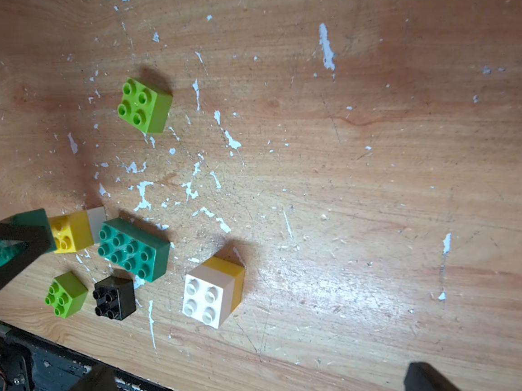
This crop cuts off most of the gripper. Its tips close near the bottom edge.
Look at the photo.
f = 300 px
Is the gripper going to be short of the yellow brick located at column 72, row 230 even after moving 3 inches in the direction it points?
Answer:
yes
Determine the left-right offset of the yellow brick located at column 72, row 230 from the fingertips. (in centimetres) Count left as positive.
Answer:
16.9
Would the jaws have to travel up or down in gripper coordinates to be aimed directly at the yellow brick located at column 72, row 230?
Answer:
down
